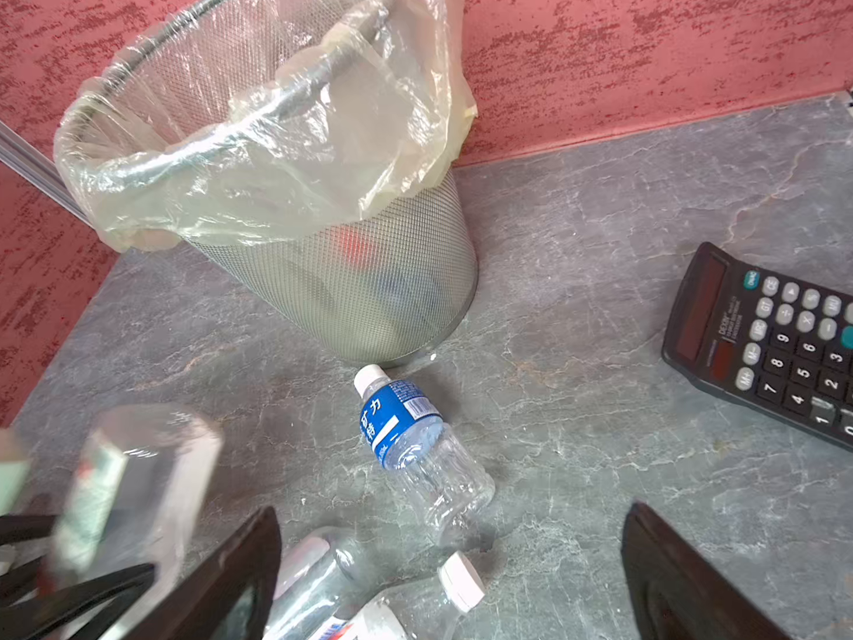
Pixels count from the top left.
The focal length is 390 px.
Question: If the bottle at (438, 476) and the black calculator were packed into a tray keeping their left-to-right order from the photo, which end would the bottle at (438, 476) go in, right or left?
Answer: Left

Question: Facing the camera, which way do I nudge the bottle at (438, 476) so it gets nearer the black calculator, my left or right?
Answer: Left

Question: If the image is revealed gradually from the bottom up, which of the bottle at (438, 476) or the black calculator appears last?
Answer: The black calculator

